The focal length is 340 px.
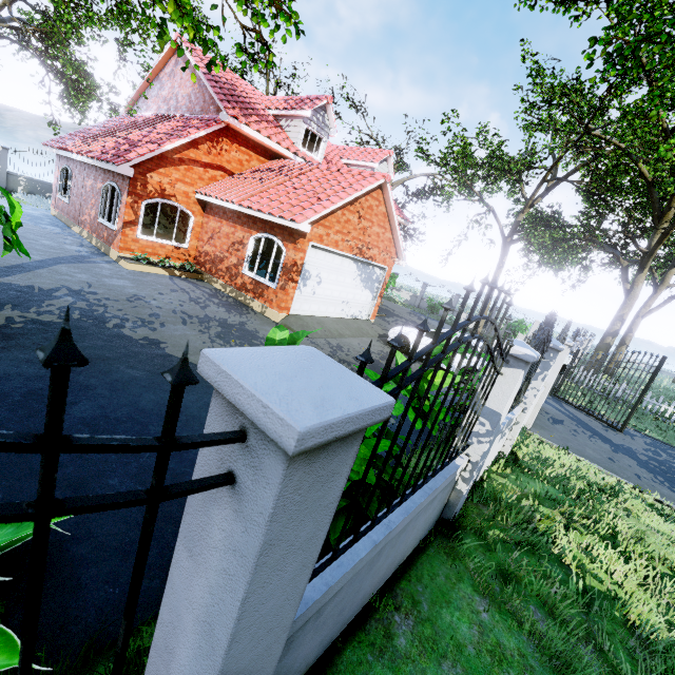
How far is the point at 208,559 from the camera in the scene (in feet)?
3.37

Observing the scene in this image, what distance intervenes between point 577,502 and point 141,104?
24381mm

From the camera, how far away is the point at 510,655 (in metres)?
2.77

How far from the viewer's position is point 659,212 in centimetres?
1797

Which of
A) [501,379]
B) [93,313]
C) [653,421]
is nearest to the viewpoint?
[501,379]

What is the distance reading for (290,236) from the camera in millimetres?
11047

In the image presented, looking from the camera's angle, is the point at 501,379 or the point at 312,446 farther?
the point at 501,379

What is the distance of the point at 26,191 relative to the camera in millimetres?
21656

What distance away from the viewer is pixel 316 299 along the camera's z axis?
12.6 meters

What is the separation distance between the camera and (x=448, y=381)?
3641mm

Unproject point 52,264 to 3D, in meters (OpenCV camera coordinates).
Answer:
(-8.32, -2.14, 9.84)

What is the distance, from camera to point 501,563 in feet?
12.3

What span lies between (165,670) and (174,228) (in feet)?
48.8

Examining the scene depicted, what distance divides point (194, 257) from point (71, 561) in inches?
540

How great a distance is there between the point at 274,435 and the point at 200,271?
1504cm

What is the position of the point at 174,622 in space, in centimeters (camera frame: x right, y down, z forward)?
(-56, 98, 116)

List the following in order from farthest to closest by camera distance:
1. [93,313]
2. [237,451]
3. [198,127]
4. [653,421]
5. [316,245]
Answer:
[653,421], [198,127], [316,245], [93,313], [237,451]

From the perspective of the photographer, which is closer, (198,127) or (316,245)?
(316,245)

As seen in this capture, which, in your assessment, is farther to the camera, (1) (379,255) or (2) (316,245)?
(1) (379,255)

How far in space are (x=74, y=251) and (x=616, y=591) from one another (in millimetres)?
16168

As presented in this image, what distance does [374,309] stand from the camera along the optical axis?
15773 millimetres

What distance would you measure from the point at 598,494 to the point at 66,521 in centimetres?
827

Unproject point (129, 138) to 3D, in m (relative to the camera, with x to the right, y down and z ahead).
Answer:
(-8.33, -7.95, 13.49)
